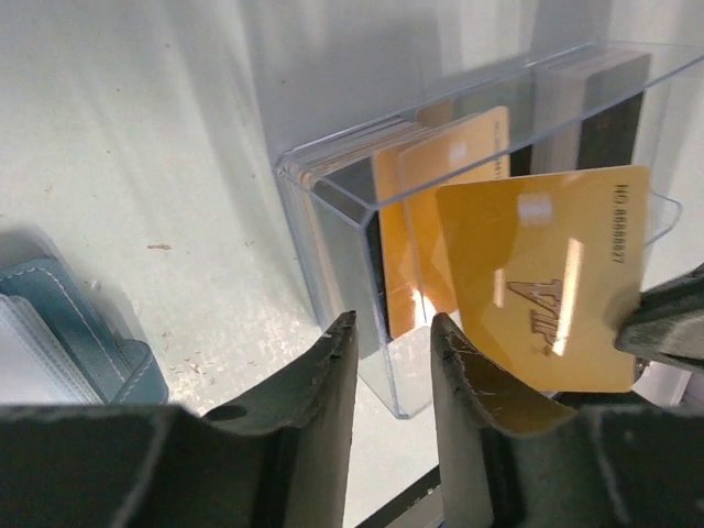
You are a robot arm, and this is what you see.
point [125, 50] depth value (cm): 13.9
point [552, 204]–point [125, 50] distance (cm): 12.6
true distance point [216, 219] to point [3, 112] (cm): 6.4
point [396, 219] observed depth (cm): 17.8
closer: point [595, 234] or point [177, 316]: point [595, 234]
point [216, 219] depth from viewpoint (cm): 17.4
